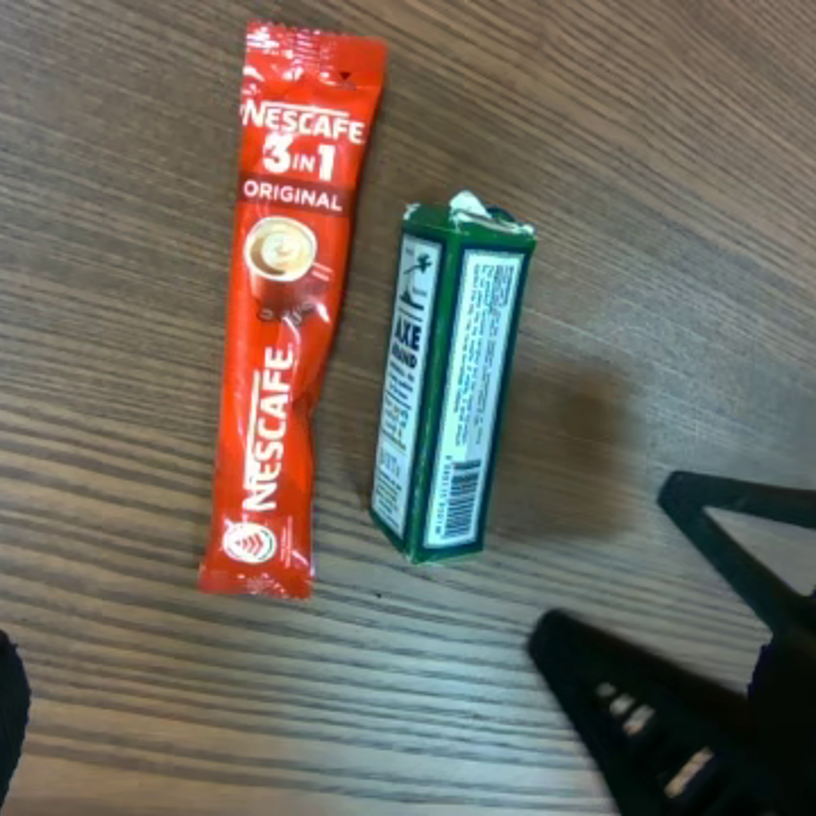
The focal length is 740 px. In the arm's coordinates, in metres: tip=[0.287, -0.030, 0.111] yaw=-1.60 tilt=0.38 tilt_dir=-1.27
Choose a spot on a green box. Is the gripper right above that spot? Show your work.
Green box: pixel (465, 257)
Spot straight below the gripper: (239, 398)
Gap right in the image ≈ 0.054 m
Gap up in the image ≈ 0.039 m
Image right, in the arm's axes = (cos(yaw), sin(yaw)) = (cos(-1.60), sin(-1.60)) = (-0.029, -1.000)
Image up, in the arm's axes = (-sin(yaw), cos(yaw)) = (1.000, -0.029)
Move = gap right × image right + gap up × image up = 0.054 × (-0.029, -1.000) + 0.039 × (1.000, -0.029) = (0.037, -0.055) m
Target = tip + move = (0.287, -0.030) + (0.037, -0.055) = (0.324, -0.085) m
Distance to move = √(0.037² + (-0.055)²) = 0.066 m
Lined up (within 0.02 m)? 0.066 ≥ 0.02, so no
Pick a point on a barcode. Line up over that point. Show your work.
Barcode: pixel (465, 472)
Spot straight below the gripper: (239, 398)
Gap right in the image ≈ 0.058 m
Gap up in the image ≈ -0.021 m
Image right, in the arm's axes = (cos(yaw), sin(yaw)) = (cos(-1.60), sin(-1.60)) = (-0.029, -1.000)
Image up, in the arm's axes = (-sin(yaw), cos(yaw)) = (1.000, -0.029)
Move = gap right × image right + gap up × image up = 0.058 × (-0.029, -1.000) + (-0.021) × (1.000, -0.029) = (-0.023, -0.057) m
Target = tip + move = (0.287, -0.030) + (-0.023, -0.057) = (0.264, -0.087) m
Distance to move = √((-0.023)² + (-0.057)²) = 0.061 m
Already lined up (within 0.02 m)? 0.061 ≥ 0.02, so no
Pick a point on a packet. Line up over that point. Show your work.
Packet: pixel (313, 69)
Spot straight below the gripper: (239, 398)
Gap right in the image ≈ 0.024 m
Gap up in the image ≈ 0.083 m
Image right, in the arm's axes = (cos(yaw), sin(yaw)) = (cos(-1.60), sin(-1.60)) = (-0.029, -1.000)
Image up, in the arm's axes = (-sin(yaw), cos(yaw)) = (1.000, -0.029)
Move = gap right × image right + gap up × image up = 0.024 × (-0.029, -1.000) + 0.083 × (1.000, -0.029) = (0.082, -0.026) m
Target = tip + move = (0.287, -0.030) + (0.082, -0.026) = (0.369, -0.056) m
Distance to move = √(0.082² + (-0.026)²) = 0.086 m
Already lined up (within 0.02 m)? 0.086 ≥ 0.02, so no
